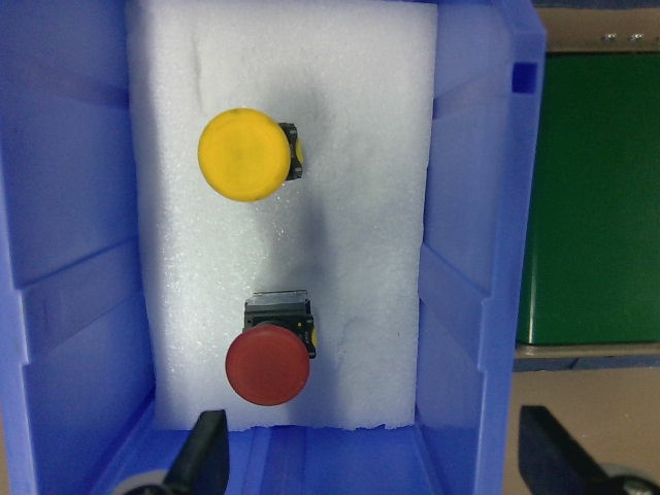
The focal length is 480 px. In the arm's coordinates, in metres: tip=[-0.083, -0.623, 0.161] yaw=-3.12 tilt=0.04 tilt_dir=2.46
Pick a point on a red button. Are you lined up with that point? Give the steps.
Red button: pixel (266, 363)
Spot straight below the gripper: (347, 313)
Gap right in the image ~ -0.041 m
Gap up in the image ~ -0.001 m
Image right, in the arm's axes = (cos(yaw), sin(yaw)) = (cos(-3.12), sin(-3.12)) = (-1.000, -0.022)
Image up, in the arm's axes = (-sin(yaw), cos(yaw)) = (0.022, -1.000)
Move = gap right * image right + gap up * image up = -0.041 * (-1.000, -0.022) + (-0.001) * (0.022, -1.000) = (0.041, 0.002) m
Goal = tip + move = (-0.083, -0.623) + (0.041, 0.002) = (-0.042, -0.621) m
Length of the move = sqrt(0.041**2 + 0.002**2) = 0.041 m
Lined up (within 0.02 m)? 0.041 >= 0.02, so no
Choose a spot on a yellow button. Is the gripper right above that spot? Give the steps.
Yellow button: pixel (243, 154)
Spot straight below the gripper: (347, 313)
Gap right in the image ~ -0.046 m
Gap up in the image ~ 0.091 m
Image right, in the arm's axes = (cos(yaw), sin(yaw)) = (cos(-3.12), sin(-3.12)) = (-1.000, -0.022)
Image up, in the arm's axes = (-sin(yaw), cos(yaw)) = (0.022, -1.000)
Move = gap right * image right + gap up * image up = -0.046 * (-1.000, -0.022) + 0.091 * (0.022, -1.000) = (0.048, -0.090) m
Goal = tip + move = (-0.083, -0.623) + (0.048, -0.090) = (-0.035, -0.713) m
Length of the move = sqrt(0.048**2 + (-0.090)**2) = 0.102 m
Lined up (within 0.02 m)? 0.102 >= 0.02, so no
